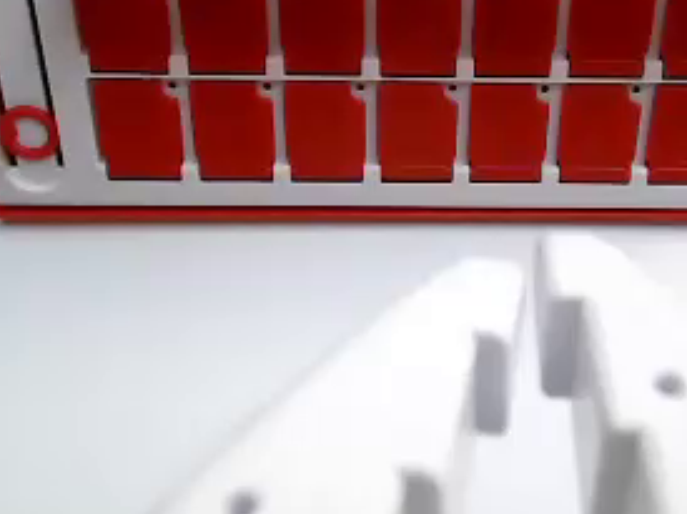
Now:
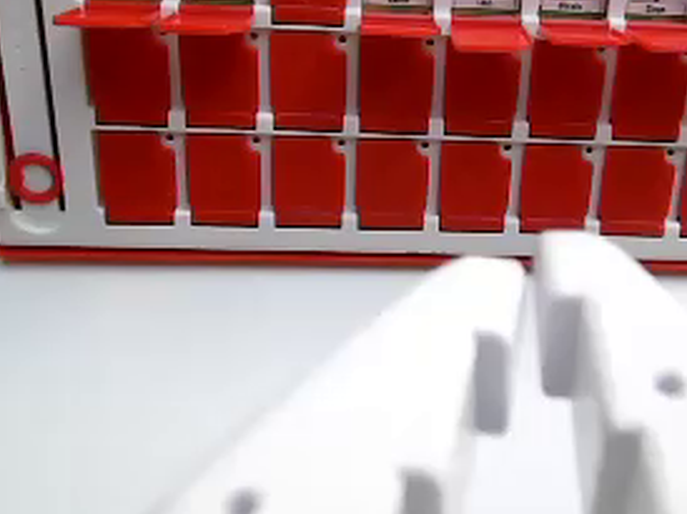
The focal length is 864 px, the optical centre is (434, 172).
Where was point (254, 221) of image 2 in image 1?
[268, 175]
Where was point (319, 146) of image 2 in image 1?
[336, 92]
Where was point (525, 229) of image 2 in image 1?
[565, 178]
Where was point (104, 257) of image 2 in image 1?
[109, 215]
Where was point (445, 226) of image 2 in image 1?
[476, 177]
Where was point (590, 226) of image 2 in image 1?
[636, 174]
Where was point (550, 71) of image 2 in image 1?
[593, 1]
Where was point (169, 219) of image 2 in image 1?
[176, 174]
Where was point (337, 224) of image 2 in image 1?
[358, 177]
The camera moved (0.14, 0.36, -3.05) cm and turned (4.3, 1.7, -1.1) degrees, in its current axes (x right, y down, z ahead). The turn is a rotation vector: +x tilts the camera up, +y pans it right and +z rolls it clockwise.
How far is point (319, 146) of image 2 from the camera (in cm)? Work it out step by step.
Same point in image 1: (336, 92)
Lens distortion: small
Without the rotation = (336, 92) rotated by (-4.3, -1.7, 1.1) degrees = (311, 155)
Shift in y = 155 - 146 = 9 px, too small to triangulate
Estimated depth: about 32.2 cm
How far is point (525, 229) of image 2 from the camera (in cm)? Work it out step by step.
Same point in image 1: (565, 178)
Lens distortion: small
Without the rotation = (565, 178) rotated by (-4.3, -1.7, 1.1) degrees = (539, 245)
Shift in y = 245 - 229 = 16 px
Pixels from centre = 245 - 172 = 73 px
Depth = (focal length * move down - pixels from centre * move ahead) / shift = (864 * 0.36 - 73 * (-3.05)) / 16 = (311.04 - (-222.65)) / 16 = 533.69 / 16 = 33.4 cm
